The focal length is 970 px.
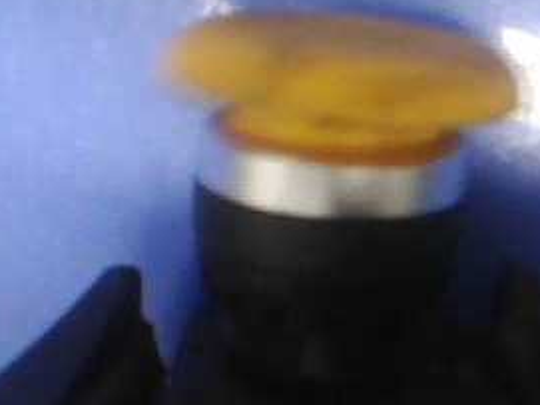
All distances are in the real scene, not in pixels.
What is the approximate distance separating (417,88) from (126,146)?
0.148ft

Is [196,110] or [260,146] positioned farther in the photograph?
[196,110]

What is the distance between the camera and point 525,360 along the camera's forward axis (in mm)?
114

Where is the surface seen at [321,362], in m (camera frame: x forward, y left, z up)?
(0.107, -0.006, -0.017)

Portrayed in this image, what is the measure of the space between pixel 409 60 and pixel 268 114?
0.055 feet

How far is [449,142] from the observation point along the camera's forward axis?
109 mm

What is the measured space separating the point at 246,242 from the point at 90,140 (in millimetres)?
37

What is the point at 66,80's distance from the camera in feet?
0.428

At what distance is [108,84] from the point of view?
0.426 ft

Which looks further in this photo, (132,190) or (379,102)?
(132,190)

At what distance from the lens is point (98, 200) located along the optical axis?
13.4cm

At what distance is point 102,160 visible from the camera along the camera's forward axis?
13.2 cm

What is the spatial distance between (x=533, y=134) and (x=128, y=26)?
5.5 centimetres

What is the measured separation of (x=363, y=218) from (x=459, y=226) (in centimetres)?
1.6

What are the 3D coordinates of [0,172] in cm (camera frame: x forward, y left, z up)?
(13.4, 3.6, 0.4)

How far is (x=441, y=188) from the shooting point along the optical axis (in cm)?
10.6

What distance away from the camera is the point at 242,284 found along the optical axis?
106mm

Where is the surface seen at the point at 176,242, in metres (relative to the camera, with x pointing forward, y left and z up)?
(0.134, 0.013, -0.005)

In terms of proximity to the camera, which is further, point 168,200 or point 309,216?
point 168,200

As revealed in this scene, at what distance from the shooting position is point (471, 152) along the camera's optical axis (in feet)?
0.414
